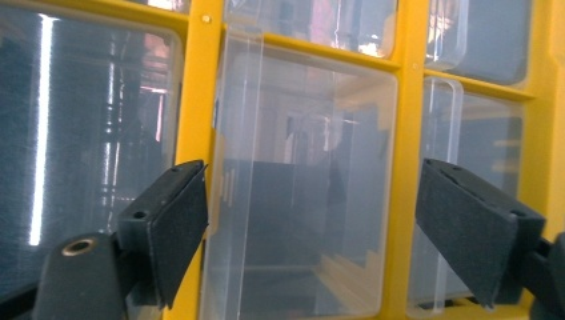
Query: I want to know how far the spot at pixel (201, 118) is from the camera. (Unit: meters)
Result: Around 0.107 m.
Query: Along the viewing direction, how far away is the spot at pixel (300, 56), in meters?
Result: Around 0.125 m.
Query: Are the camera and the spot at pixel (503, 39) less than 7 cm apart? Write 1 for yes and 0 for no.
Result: 0
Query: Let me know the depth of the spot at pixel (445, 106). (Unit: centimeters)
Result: Around 13.6 cm.
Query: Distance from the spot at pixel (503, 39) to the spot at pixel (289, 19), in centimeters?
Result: Around 12.7 cm.
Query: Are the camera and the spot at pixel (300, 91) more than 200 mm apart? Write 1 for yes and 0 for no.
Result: 0
